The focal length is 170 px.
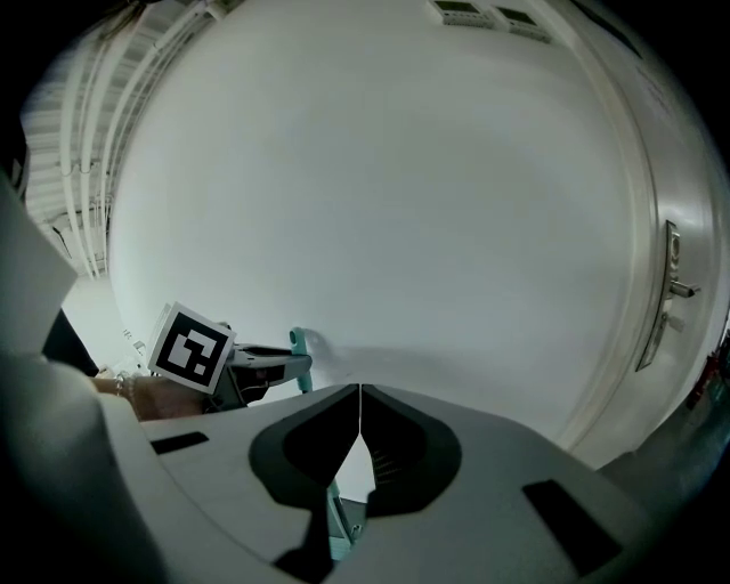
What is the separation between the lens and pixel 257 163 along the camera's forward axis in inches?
7.84

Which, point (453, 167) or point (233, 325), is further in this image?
point (233, 325)

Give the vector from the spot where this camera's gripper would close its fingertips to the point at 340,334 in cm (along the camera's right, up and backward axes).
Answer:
(-2.9, -0.6, -13.6)

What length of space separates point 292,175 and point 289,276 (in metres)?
0.141

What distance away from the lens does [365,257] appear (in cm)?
20.4

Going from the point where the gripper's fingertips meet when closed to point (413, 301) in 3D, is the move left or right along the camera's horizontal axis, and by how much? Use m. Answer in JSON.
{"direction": "right", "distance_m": 0.066}

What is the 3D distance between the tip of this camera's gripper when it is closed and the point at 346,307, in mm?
128

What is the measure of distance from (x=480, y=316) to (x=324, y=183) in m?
0.254

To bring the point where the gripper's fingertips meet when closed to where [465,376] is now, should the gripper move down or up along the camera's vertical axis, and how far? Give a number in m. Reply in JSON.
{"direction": "down", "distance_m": 0.068}

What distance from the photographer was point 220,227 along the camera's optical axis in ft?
0.802

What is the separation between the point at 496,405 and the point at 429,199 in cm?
33.0

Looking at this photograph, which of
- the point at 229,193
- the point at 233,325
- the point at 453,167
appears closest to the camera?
the point at 453,167

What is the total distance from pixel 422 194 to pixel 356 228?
0.085 m

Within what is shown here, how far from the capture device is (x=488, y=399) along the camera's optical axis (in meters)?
0.217

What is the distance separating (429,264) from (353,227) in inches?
3.90

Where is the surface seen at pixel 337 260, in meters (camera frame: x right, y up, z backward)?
(-0.035, 0.042, -0.214)

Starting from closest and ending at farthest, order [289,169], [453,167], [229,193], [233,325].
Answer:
[453,167] → [289,169] → [229,193] → [233,325]

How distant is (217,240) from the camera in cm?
25.3

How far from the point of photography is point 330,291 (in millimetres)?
228

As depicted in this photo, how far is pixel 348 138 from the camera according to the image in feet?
0.547

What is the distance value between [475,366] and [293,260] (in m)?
0.295

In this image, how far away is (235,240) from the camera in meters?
0.243

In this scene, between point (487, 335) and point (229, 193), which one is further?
point (229, 193)

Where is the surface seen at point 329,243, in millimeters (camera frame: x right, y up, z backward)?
(-45, 63, -210)

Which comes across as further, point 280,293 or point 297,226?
point 280,293

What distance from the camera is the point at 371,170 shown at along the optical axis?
17.3 centimetres

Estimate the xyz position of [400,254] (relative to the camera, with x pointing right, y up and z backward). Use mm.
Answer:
(41, 45, -194)
